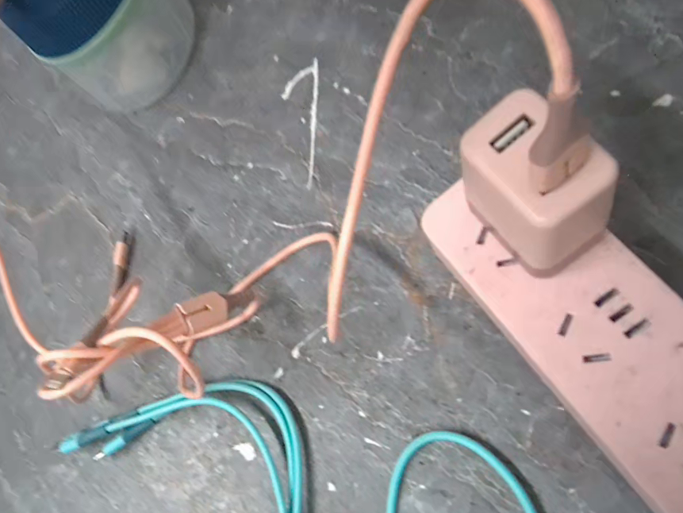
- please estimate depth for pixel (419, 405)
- Approximately 23.1 centimeters.
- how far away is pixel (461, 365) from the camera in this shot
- Approximately 23.2 centimeters.
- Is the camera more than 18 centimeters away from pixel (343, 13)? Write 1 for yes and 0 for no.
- 1
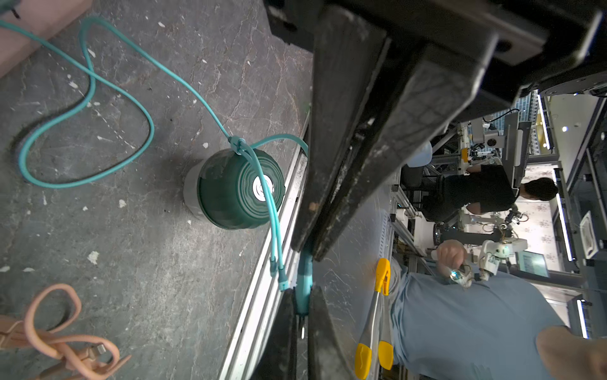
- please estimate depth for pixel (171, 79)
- Approximately 26.5 centimeters.
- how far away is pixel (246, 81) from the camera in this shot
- Approximately 34.9 centimeters.
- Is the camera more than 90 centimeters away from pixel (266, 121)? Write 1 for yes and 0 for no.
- 0
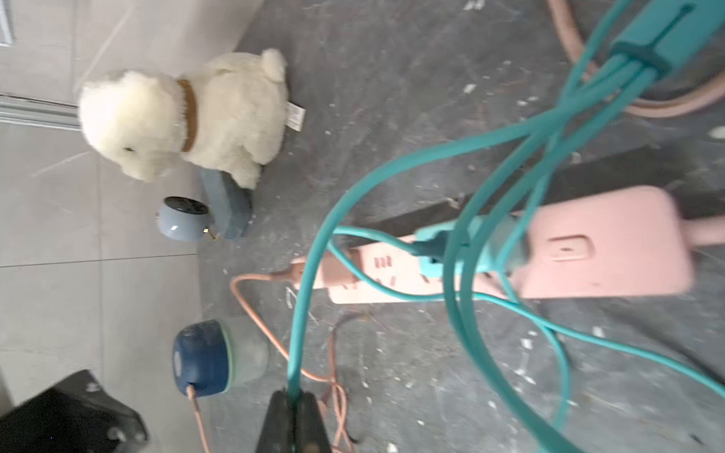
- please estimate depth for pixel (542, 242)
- Approximately 19.5 centimeters.
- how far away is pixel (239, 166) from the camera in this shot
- Approximately 41.4 centimeters.
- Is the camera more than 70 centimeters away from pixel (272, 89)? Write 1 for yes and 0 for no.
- 0
